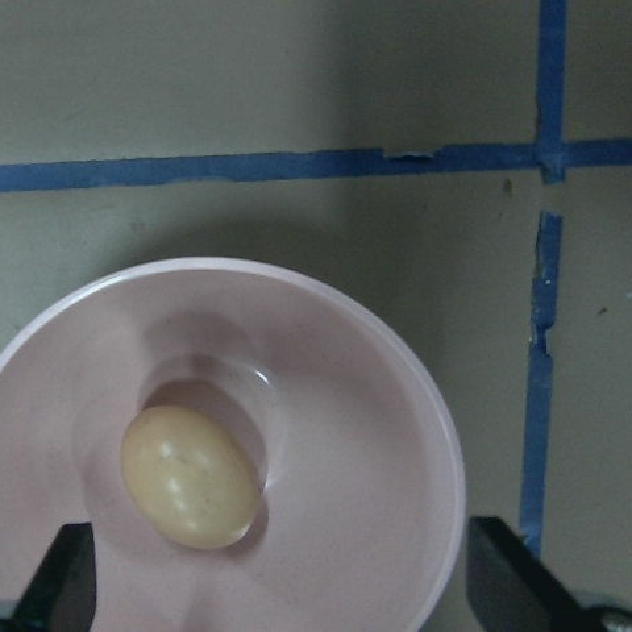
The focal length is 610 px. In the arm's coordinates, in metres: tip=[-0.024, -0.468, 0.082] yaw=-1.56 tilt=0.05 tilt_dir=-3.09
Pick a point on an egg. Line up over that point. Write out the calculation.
Egg: pixel (188, 474)
Spot straight below the gripper: (260, 429)
Error right in the image ≈ -0.027 m
Error up in the image ≈ -0.005 m
Image right, in the arm's axes = (cos(yaw), sin(yaw)) = (cos(-1.56), sin(-1.56)) = (0.011, -1.000)
Image up, in the arm's axes = (-sin(yaw), cos(yaw)) = (1.000, 0.011)
Move = error right × image right + error up × image up = -0.027 × (0.011, -1.000) + (-0.005) × (1.000, 0.011) = (-0.005, 0.027) m
Target = tip + move = (-0.024, -0.468) + (-0.005, 0.027) = (-0.029, -0.441) m
Length of the move = √((-0.005)² + 0.027²) = 0.027 m
Already lined up (within 0.02 m)? 0.027 ≥ 0.02, so no
